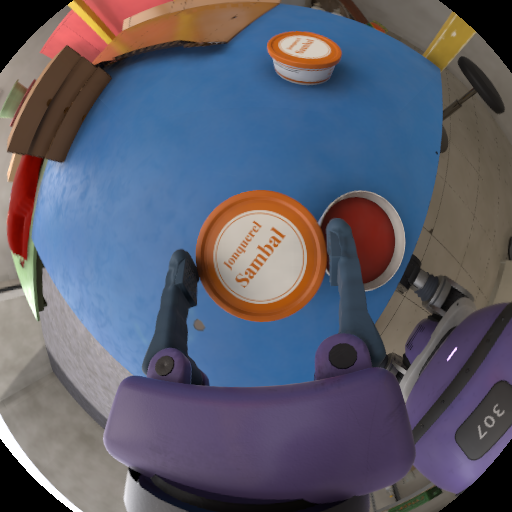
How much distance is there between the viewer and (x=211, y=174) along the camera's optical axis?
0.209m

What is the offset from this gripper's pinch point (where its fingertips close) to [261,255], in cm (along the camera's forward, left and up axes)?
(-0.2, -0.3, -0.4)

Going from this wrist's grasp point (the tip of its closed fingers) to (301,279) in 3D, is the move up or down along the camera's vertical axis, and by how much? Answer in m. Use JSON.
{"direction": "down", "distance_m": 0.021}

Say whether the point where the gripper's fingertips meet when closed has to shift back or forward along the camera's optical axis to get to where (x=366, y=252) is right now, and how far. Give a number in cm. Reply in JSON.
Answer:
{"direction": "forward", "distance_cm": 2.8}

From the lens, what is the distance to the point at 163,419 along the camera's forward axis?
3.2 centimetres

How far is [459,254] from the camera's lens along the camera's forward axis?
28.81 inches

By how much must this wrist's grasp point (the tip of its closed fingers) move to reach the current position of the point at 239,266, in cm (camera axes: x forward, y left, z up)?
(0.1, 1.3, -1.2)

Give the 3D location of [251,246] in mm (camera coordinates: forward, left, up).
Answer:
(135, 3, 7)

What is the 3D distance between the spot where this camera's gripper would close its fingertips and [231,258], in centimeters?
2.0

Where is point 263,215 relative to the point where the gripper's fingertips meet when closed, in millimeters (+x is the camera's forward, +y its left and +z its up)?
(-4, -4, 24)

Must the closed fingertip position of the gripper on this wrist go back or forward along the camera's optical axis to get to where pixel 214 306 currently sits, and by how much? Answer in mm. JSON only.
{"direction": "forward", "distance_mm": 87}

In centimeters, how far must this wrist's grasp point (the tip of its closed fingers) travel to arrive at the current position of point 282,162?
12.2

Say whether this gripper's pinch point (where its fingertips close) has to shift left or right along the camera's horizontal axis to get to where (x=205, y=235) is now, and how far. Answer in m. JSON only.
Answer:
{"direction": "left", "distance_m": 0.039}

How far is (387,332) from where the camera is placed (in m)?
0.858

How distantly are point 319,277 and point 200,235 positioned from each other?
9.2 centimetres

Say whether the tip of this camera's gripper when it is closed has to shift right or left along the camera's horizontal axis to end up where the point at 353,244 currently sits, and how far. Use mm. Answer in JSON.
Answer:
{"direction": "right", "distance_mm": 54}

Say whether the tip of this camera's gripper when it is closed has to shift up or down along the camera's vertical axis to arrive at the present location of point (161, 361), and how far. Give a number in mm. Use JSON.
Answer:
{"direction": "down", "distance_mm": 46}

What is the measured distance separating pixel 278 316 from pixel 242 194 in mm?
93

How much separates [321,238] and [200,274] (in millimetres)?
93

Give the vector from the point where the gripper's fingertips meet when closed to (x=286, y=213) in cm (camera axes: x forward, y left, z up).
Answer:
(-0.7, -2.0, 2.5)
